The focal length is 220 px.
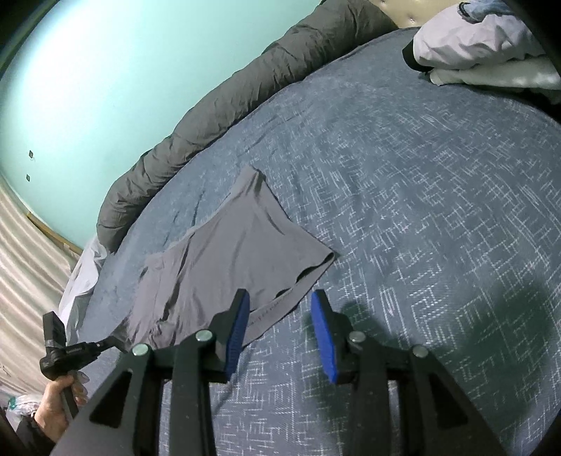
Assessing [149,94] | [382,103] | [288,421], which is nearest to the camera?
[288,421]

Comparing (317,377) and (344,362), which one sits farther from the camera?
(317,377)

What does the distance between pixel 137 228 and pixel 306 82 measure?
0.87 m

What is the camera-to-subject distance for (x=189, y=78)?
2.655 feet

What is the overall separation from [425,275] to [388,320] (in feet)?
0.12

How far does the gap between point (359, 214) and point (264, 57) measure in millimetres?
809

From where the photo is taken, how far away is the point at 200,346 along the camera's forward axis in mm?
72

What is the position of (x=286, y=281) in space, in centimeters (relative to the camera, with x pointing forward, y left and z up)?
(18.4, -0.6, -3.6)

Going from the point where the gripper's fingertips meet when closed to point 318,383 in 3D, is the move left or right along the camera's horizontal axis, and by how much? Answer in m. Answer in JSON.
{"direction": "right", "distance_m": 0.024}

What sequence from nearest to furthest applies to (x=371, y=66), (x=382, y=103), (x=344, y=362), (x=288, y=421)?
1. (x=344, y=362)
2. (x=288, y=421)
3. (x=382, y=103)
4. (x=371, y=66)

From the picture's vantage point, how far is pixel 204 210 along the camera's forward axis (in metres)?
0.39

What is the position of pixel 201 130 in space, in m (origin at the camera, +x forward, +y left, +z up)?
(0.725, 0.306, 0.431)

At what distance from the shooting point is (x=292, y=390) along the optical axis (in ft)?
0.40

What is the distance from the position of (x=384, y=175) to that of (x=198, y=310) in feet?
0.81

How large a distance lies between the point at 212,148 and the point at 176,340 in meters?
0.67

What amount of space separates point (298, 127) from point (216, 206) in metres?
0.21

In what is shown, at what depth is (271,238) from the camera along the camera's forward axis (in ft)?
0.75

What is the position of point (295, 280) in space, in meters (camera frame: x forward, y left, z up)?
(0.179, -0.013, -0.034)

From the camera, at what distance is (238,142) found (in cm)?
54.3

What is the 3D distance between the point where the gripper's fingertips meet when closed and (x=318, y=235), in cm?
8.0

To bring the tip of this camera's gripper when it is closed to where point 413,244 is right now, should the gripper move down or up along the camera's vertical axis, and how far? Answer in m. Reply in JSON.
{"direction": "up", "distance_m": 0.034}

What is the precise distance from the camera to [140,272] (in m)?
0.45

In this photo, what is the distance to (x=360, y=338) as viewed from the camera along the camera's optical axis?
7.6 centimetres

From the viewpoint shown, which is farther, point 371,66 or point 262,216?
point 371,66

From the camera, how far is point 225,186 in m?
0.39

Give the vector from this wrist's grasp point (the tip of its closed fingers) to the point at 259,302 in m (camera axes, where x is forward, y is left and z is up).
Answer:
(0.061, 0.019, -0.020)

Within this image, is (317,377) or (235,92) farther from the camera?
(235,92)
